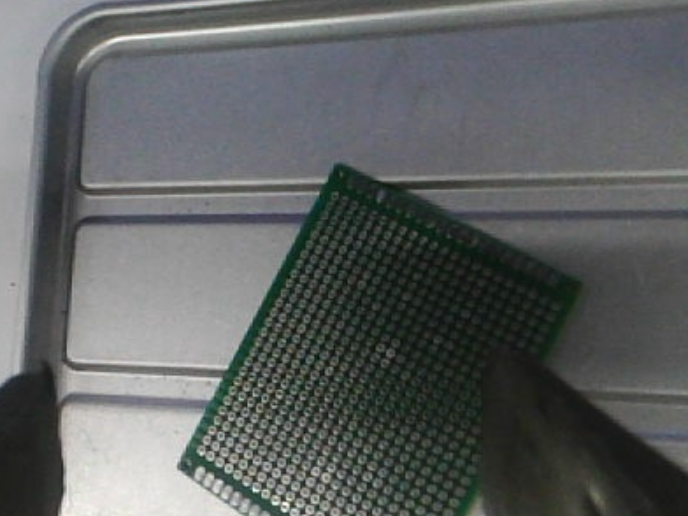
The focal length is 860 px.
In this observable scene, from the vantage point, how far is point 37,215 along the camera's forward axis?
0.710 feet

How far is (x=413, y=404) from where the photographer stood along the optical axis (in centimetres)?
19.5

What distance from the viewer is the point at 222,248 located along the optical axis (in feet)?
0.69

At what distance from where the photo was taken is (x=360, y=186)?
0.20 meters

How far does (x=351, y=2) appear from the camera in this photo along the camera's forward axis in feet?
0.68

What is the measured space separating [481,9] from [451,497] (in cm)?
10.9

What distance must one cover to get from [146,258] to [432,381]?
76 mm

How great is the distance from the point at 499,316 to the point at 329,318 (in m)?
0.04

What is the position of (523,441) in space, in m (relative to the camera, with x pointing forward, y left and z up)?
(0.103, -0.020, -0.021)

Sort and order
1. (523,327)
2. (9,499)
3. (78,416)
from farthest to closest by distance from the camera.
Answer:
(78,416) → (523,327) → (9,499)

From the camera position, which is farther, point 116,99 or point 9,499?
point 116,99

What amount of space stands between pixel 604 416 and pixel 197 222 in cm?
13.2

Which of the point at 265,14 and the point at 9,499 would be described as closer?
the point at 9,499

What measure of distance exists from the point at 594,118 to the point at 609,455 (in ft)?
0.39

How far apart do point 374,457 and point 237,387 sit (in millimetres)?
35

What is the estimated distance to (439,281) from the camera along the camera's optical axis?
197 millimetres

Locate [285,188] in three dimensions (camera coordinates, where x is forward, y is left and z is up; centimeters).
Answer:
(20.8, 1.4, 1.7)

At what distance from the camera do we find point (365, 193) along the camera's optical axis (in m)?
0.20

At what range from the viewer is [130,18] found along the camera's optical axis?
217 mm

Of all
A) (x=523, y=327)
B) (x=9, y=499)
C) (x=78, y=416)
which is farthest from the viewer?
(x=78, y=416)

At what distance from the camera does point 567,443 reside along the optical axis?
0.09 meters

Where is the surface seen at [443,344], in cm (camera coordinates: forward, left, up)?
(19.5, -2.1, -1.9)
